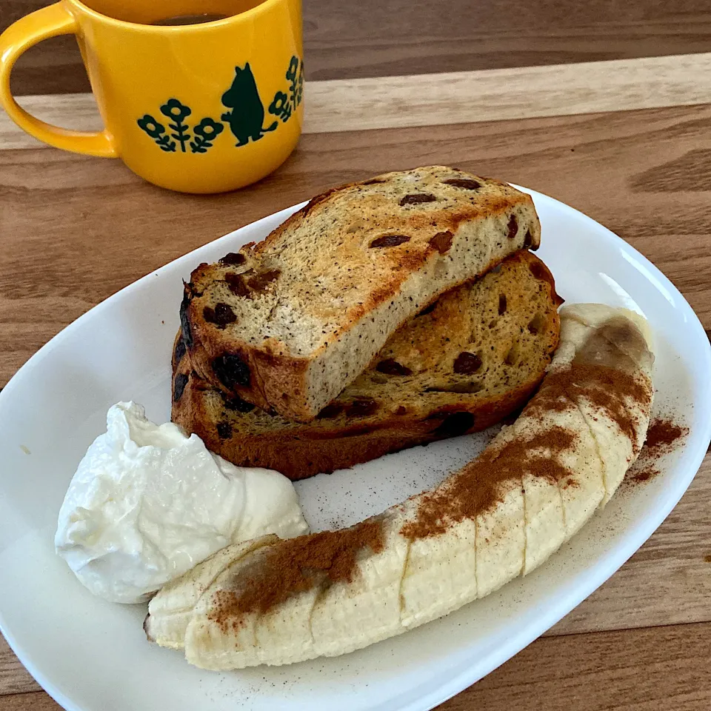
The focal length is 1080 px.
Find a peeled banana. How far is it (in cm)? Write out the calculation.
Pixel: (433, 523)
Edge pixels: (192, 663), (652, 389)
Size in the image = sqrt((652 - 192)^2 + (663 - 389)^2) = 535 px
Physical size: about 14.8 cm
Depth = focal length * physical size / size in the image = 1080 * 14.8 / 535 = 29.9 cm
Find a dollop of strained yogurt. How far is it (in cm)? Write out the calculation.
Pixel: (161, 506)
Edge pixels: (59, 520), (292, 489)
Size in the image = sqrt((292 - 59)^2 + (520 - 489)^2) = 235 px
Physical size: about 6.7 cm
Depth = focal length * physical size / size in the image = 1080 * 6.7 / 235 = 30.8 cm
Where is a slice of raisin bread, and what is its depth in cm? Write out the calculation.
Pixel: (401, 382)
Edge pixels: (211, 447), (558, 323)
Size in the image = sqrt((558 - 211)^2 + (447 - 323)^2) = 368 px
Physical size: about 11.5 cm
Depth = focal length * physical size / size in the image = 1080 * 11.5 / 368 = 33.8 cm
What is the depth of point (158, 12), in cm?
40.7
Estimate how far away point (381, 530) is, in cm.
29.9
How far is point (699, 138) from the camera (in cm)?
44.9
